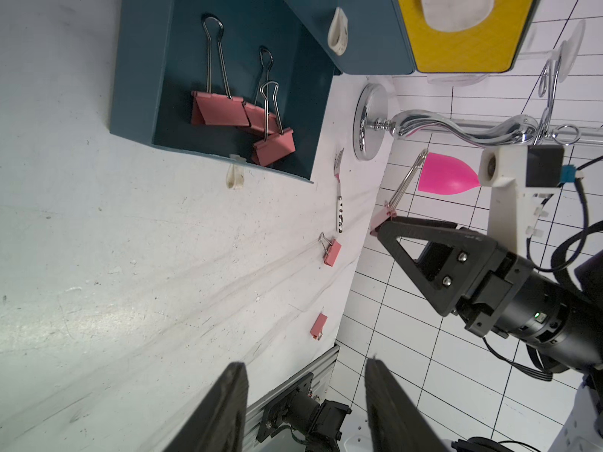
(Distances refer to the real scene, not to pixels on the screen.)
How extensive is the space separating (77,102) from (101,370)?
0.647 feet

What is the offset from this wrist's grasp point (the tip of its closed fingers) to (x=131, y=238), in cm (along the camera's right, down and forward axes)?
(-13.9, -4.1, 11.1)

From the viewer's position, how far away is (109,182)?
18.4 centimetres

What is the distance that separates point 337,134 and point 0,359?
0.468 metres

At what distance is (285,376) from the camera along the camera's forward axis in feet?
1.789

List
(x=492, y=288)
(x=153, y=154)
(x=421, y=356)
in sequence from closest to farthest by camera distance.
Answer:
(x=492, y=288) < (x=153, y=154) < (x=421, y=356)

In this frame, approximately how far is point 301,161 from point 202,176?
4.48 inches

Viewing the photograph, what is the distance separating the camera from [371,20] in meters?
0.180

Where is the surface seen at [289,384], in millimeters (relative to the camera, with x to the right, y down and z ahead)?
(-27, 327, 557)

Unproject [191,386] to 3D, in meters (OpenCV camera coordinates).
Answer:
(-0.135, 0.185, 0.310)

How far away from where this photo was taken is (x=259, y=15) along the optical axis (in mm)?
253

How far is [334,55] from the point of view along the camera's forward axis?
23.8cm

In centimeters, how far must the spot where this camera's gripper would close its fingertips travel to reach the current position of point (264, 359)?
40.0

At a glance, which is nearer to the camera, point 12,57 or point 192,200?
point 12,57

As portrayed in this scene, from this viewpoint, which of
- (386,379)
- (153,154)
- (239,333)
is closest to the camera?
(386,379)

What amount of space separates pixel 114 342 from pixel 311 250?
33.7 centimetres

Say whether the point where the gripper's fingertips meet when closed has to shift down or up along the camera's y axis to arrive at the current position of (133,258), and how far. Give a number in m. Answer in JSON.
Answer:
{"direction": "up", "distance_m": 0.025}

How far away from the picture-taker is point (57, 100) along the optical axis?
0.151 metres

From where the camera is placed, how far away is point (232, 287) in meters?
0.328

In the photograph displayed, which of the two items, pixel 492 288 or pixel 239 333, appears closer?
pixel 492 288

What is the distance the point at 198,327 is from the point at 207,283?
52 millimetres

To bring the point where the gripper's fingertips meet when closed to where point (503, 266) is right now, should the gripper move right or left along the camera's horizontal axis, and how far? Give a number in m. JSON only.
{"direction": "right", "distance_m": 0.143}

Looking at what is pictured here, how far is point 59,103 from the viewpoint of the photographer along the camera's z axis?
15.2cm

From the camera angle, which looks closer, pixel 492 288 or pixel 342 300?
pixel 492 288

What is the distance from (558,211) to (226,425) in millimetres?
873

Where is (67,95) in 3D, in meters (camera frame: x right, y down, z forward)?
(-0.143, -0.075, 0.154)

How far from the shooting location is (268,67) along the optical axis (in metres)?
0.277
